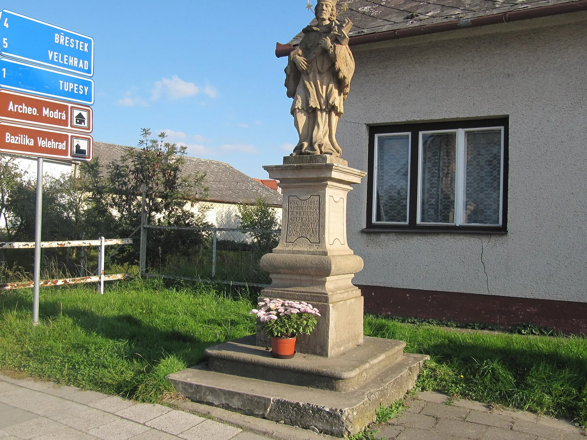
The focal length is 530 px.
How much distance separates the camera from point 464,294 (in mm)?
6903

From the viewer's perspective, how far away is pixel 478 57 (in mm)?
6911

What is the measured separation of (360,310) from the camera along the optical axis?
5085mm

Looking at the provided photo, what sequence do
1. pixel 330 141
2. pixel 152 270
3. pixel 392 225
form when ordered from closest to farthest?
pixel 330 141
pixel 392 225
pixel 152 270

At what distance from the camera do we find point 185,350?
207 inches

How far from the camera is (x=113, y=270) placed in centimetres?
960

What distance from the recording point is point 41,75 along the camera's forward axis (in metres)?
6.44

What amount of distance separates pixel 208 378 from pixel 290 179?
1864 millimetres

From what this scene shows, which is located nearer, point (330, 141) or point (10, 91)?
point (330, 141)

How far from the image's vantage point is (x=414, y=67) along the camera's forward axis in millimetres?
7296

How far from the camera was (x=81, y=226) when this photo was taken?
9925 mm

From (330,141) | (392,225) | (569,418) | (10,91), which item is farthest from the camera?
(392,225)

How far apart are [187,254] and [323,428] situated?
6.74 meters

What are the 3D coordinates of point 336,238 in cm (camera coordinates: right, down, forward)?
(40, 17, 487)

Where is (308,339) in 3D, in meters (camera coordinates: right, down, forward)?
(0.13, 1.03, 4.55)

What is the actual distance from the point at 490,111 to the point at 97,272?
20.8ft

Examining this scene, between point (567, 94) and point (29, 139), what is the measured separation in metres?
6.48

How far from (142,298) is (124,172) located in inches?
127

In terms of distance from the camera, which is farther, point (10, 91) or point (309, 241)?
point (10, 91)

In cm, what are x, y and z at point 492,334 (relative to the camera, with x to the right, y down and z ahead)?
(241, 139, 637)

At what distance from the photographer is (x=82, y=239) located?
10.0 meters

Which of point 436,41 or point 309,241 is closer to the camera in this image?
point 309,241

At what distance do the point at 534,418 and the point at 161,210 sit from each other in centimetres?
755
